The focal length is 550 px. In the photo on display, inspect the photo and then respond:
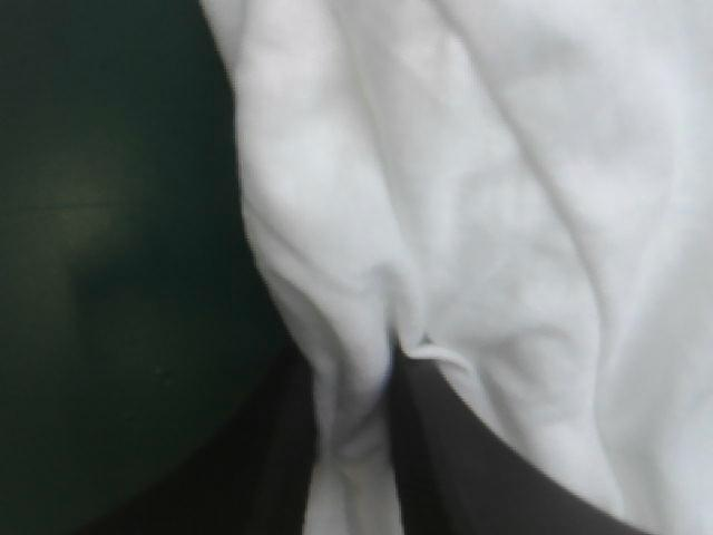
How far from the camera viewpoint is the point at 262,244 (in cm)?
10.0

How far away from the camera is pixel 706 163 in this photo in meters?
0.111

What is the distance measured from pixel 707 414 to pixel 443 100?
9.4 centimetres

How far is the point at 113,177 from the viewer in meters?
0.099

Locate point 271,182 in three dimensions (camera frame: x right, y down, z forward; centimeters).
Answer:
(-1.4, -1.0, 9.6)

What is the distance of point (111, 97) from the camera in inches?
3.71

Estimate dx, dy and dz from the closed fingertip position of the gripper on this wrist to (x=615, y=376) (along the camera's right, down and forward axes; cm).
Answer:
(5.7, -0.1, 0.4)

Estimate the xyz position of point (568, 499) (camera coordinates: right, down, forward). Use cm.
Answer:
(2.5, 3.0, 6.5)

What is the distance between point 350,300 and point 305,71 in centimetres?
4.2

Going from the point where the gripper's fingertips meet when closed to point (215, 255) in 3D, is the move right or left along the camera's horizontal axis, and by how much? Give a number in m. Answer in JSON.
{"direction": "left", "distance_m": 0.028}

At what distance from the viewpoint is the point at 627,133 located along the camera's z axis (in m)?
0.106

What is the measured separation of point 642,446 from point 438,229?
0.242ft

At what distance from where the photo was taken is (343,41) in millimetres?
98

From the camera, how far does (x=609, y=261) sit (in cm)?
11.2

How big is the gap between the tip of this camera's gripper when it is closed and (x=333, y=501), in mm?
27

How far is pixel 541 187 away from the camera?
0.352 feet

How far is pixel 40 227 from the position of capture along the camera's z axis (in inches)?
3.97

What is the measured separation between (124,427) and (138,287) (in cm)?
3.2

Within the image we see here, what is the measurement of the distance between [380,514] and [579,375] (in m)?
0.053

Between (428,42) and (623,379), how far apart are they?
8.5cm

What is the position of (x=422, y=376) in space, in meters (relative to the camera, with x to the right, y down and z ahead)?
(0.013, 0.025, 0.100)

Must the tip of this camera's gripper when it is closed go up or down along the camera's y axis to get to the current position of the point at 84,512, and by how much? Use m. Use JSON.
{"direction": "down", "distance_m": 0.028}
